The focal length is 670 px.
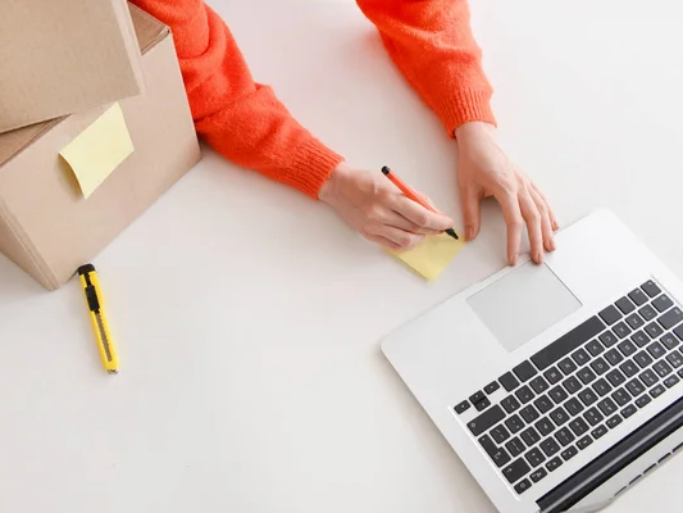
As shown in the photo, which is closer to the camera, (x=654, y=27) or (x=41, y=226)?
(x=41, y=226)

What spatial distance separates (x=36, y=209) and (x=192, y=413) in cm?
25

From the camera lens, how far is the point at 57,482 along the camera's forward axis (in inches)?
25.9

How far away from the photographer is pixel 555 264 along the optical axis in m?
0.79

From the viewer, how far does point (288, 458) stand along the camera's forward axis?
676 millimetres

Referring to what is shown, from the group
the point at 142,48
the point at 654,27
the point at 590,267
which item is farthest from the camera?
the point at 654,27

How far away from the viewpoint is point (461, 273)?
0.78 meters

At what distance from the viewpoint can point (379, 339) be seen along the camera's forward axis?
2.42ft

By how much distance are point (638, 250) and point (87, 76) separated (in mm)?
629

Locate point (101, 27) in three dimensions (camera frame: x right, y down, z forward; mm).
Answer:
(-190, -182, 536)

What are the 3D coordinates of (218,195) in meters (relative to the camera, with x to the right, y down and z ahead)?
(-0.15, -0.07, 0.82)

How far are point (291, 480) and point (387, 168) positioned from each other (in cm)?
36

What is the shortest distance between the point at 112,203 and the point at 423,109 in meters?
0.42

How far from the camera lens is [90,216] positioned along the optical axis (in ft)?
2.37

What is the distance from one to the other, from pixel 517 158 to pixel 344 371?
0.36 meters

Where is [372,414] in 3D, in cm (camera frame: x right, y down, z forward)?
(3, 16, 70)

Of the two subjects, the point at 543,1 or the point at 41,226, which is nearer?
the point at 41,226

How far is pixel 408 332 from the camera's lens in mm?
735

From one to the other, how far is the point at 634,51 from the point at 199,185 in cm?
64

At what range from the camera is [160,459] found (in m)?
0.67

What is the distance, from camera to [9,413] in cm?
69

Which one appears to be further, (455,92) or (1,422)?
(455,92)

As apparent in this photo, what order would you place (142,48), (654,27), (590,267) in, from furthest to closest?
(654,27)
(590,267)
(142,48)
